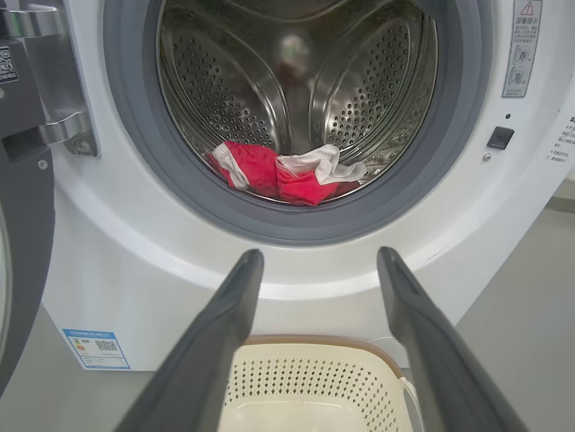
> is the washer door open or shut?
it's open
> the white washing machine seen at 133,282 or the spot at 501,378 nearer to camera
the white washing machine seen at 133,282
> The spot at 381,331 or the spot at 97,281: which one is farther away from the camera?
the spot at 381,331
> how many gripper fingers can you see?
two of them
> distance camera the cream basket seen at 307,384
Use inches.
19.5 inches
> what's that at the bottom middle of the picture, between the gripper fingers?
it's a cream plastic basket with lots of small holes in it.
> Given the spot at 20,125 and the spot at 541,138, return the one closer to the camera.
the spot at 20,125
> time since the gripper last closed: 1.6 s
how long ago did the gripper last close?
it last closed 1.6 seconds ago.
